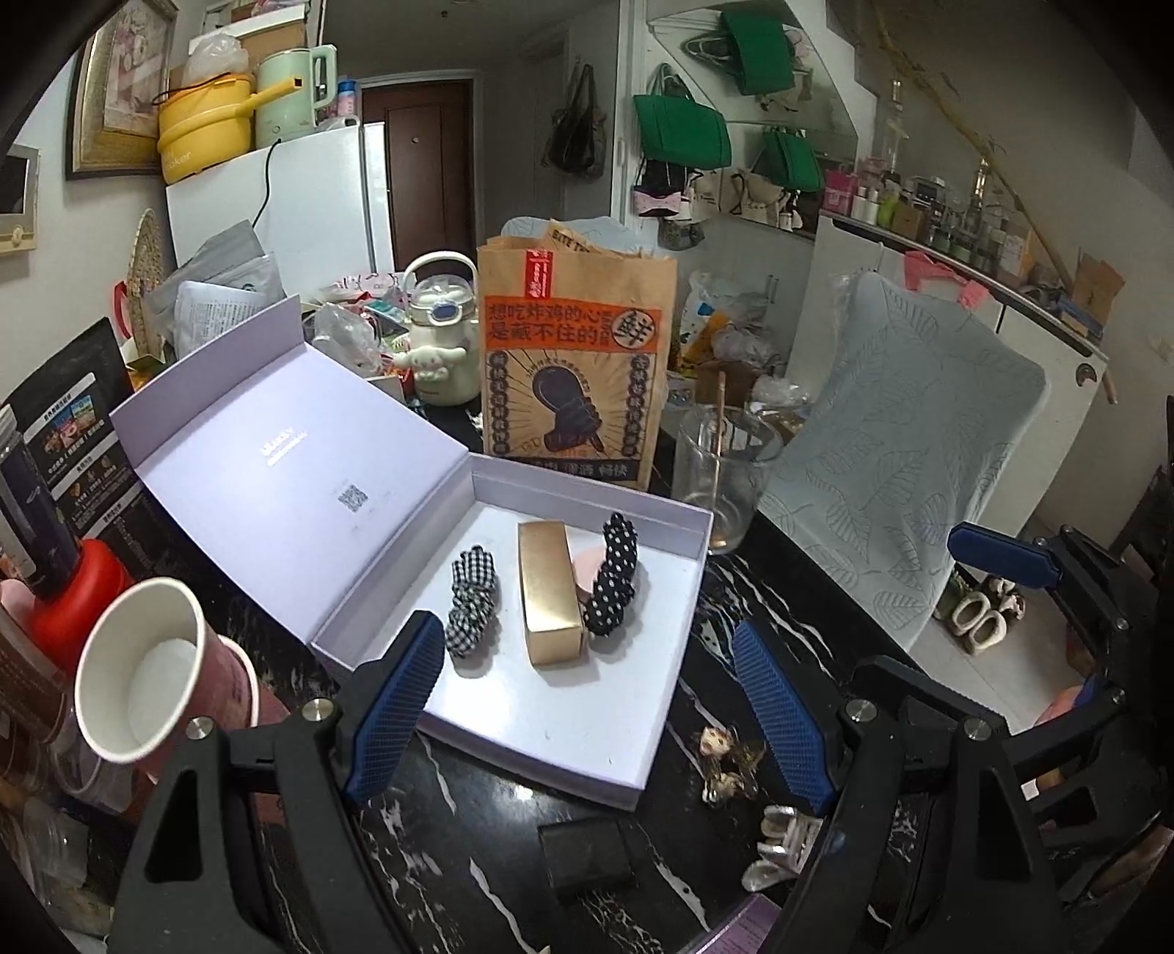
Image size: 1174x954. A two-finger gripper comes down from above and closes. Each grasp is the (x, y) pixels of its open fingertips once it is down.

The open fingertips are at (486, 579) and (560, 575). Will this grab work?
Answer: No

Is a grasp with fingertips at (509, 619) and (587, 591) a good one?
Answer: Yes

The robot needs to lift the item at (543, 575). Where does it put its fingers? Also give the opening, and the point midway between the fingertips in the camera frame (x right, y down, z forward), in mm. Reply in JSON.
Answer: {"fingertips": [[509, 599], [586, 592]], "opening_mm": 57, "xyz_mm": [-28, 74, 327]}

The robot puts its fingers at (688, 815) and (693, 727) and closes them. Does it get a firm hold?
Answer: No

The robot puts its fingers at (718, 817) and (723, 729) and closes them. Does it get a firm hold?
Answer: Yes

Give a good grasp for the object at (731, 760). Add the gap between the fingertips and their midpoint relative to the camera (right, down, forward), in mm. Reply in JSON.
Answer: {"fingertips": [[700, 818], [734, 732]], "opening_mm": 64, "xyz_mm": [84, 174, 235]}

